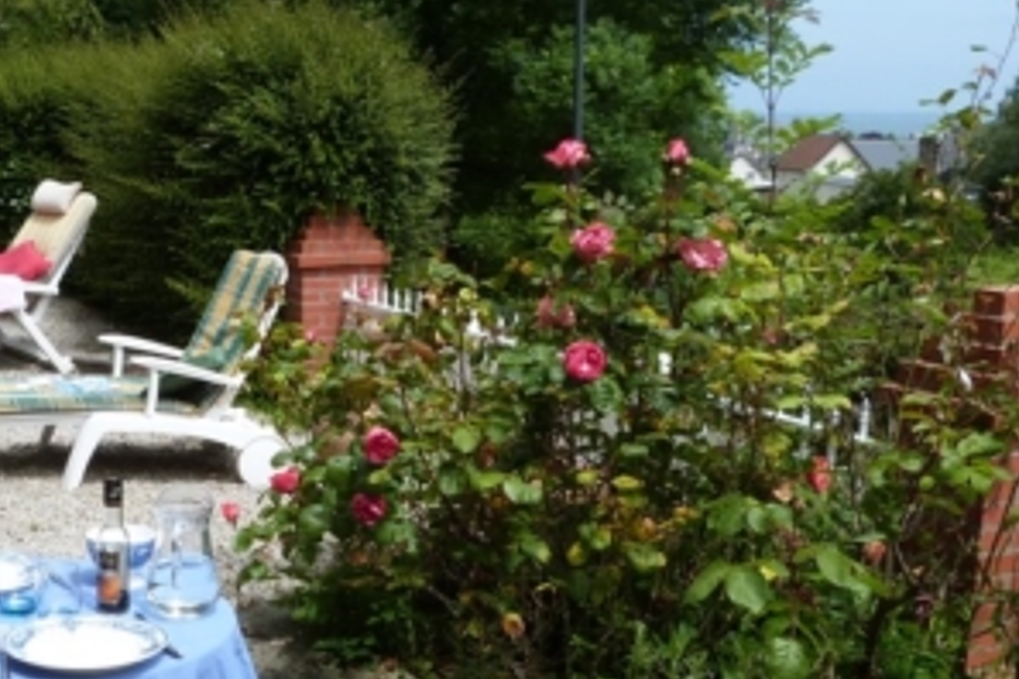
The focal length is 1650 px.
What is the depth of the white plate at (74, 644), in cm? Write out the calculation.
Endpoints: (2, 645), (166, 644)
Real span: about 29.2 cm
Apparent span = sqrt((166 - 2)^2 + (645 - 644)^2) = 164 px
Distance = focal length * real span / apparent span = 1650 * 29.2 / 164 = 293.8 cm
